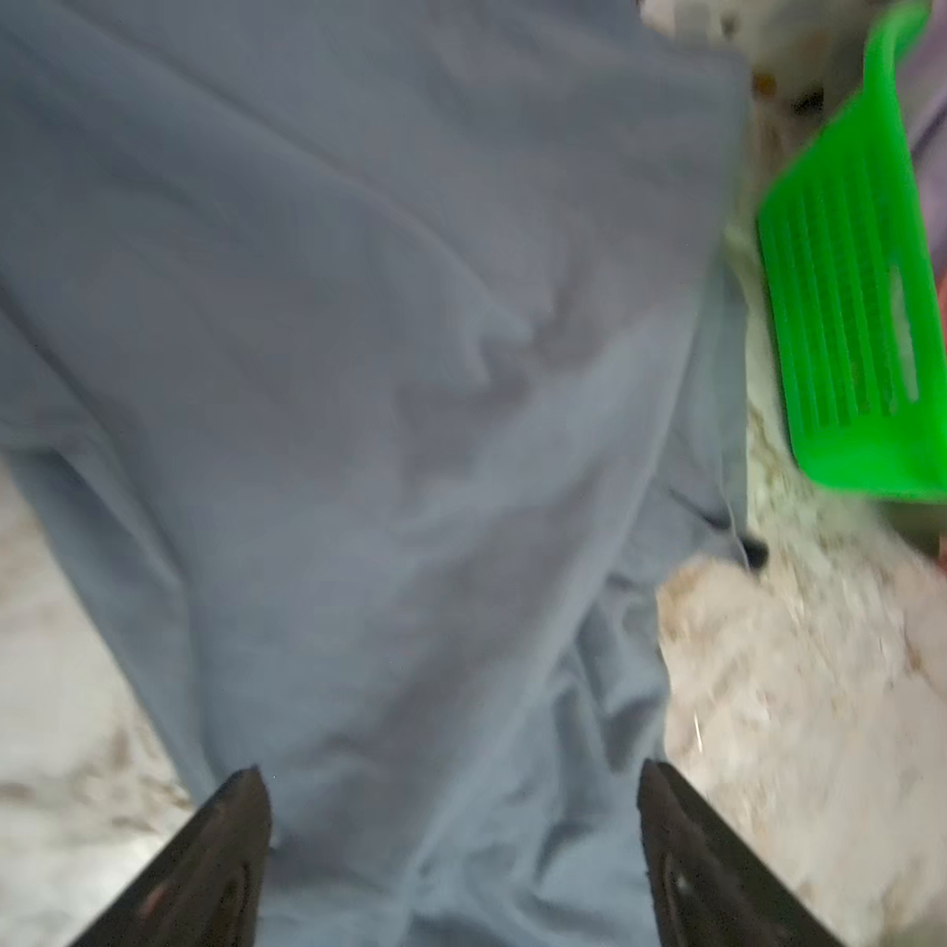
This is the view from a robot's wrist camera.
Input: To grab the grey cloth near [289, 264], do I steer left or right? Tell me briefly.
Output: left
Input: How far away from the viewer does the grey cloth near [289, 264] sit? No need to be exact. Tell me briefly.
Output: Looks like 9 inches.
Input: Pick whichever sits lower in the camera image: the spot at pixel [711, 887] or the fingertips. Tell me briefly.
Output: The spot at pixel [711, 887] is lower in the camera image.
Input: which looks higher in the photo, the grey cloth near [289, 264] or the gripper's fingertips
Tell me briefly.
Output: The grey cloth near [289, 264] is higher in the photo.
